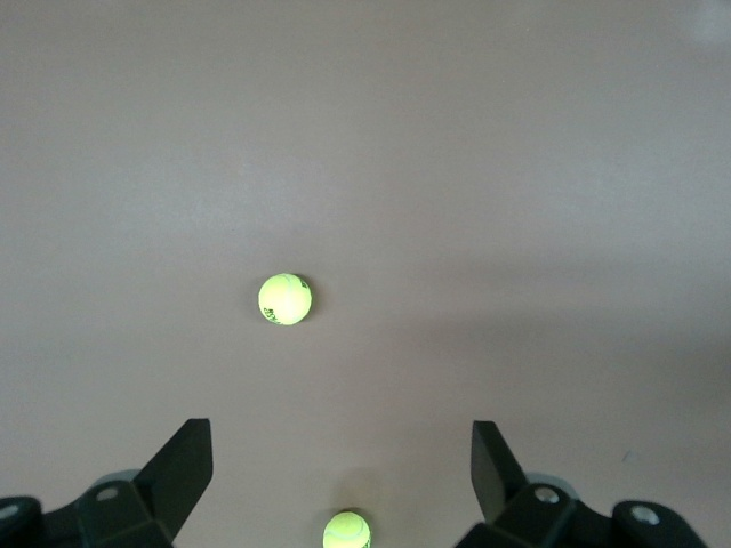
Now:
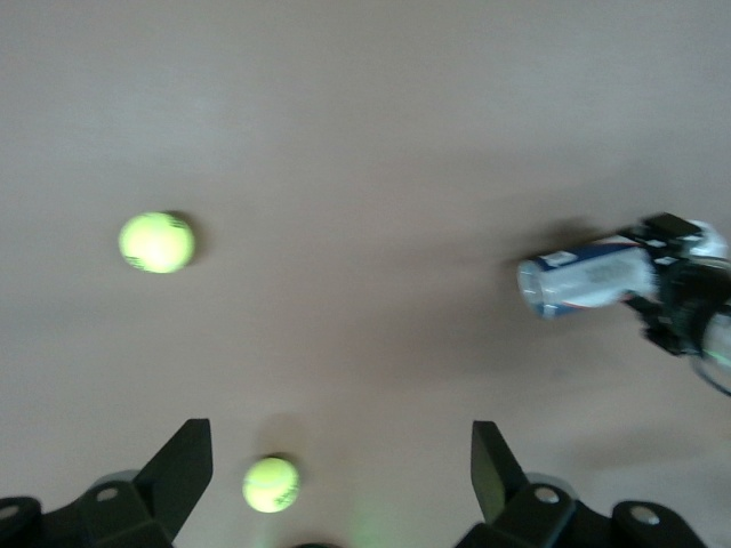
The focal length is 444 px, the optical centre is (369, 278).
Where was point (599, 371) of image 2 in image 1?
[667, 457]
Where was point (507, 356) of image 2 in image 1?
[578, 433]
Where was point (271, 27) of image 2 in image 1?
[399, 138]
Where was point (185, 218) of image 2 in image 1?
[309, 280]
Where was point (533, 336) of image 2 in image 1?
[604, 415]
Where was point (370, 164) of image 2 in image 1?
[468, 249]
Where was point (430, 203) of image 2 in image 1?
[515, 285]
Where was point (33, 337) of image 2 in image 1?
[160, 372]
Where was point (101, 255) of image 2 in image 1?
[232, 305]
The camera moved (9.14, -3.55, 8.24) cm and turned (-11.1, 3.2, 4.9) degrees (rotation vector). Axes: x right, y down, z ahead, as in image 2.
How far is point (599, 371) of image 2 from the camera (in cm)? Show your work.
Same point in image 1: (667, 457)
Lens distortion: small
Without the rotation = (667, 457) rotated by (11.1, -3.2, -4.9) degrees = (628, 337)
Parallax in y = 337 - 371 = -34 px
Pixels from centre = 337 - 278 = 59 px
Depth = (focal length * move down - pixels from centre * move ahead) / parallax = (444 * (-3.55) - 59 * 8.24) / (-34) = (-1576.2 - 486.16) / (-34) = -2062.36 / (-34) = 60.7 cm
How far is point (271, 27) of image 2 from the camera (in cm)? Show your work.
Same point in image 1: (399, 138)
Lens distortion: small
Without the rotation = (399, 138) rotated by (11.1, -3.2, -4.9) degrees = (359, 35)
Parallax in x = 359 - 271 = 88 px
Pixels from centre = 359 - 369 = -10 px
Depth = (focal length * move right - pixels from centre * move ahead) / parallax = (444 * 9.14 - (-10) * 8.24) / 88 = (4058.16 - (-82.4)) / 88 = 4140.56 / 88 = 47.1 cm
